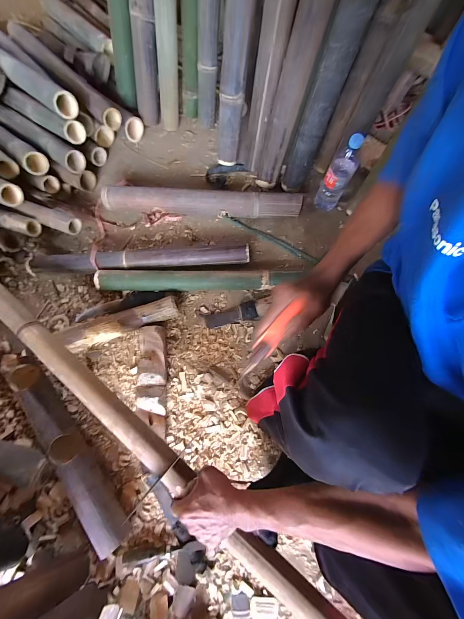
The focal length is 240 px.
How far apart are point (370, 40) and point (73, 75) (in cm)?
89.7

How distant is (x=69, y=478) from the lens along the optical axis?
20.47 inches

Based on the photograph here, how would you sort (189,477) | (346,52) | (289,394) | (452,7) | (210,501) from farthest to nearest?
(452,7) → (346,52) → (189,477) → (210,501) → (289,394)

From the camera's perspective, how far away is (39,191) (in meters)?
0.74

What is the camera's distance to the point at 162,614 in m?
0.50

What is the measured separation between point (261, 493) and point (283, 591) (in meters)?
0.17

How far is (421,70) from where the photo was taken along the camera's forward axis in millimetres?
634

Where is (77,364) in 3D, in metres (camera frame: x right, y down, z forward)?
(-0.334, 0.118, 0.508)

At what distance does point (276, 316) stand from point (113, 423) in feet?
1.23

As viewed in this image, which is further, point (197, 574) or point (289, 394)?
point (197, 574)

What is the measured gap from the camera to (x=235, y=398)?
623 mm

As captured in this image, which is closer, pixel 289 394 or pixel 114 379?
pixel 289 394

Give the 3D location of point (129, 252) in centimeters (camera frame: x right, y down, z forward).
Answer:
(-29.6, -16.4, 67.9)

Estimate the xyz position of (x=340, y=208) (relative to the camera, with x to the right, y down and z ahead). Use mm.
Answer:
(362, -337, 783)

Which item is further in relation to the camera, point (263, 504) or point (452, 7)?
point (452, 7)

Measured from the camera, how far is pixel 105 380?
0.65 meters

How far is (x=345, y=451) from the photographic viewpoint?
19.3 cm

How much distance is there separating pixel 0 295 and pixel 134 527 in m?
0.63

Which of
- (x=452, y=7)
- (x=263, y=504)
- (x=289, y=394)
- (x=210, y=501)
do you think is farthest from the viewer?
(x=452, y=7)

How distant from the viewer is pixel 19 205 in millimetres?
681

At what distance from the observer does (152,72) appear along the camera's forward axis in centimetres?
79.1

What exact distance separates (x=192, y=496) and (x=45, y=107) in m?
1.10

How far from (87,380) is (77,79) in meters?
0.99
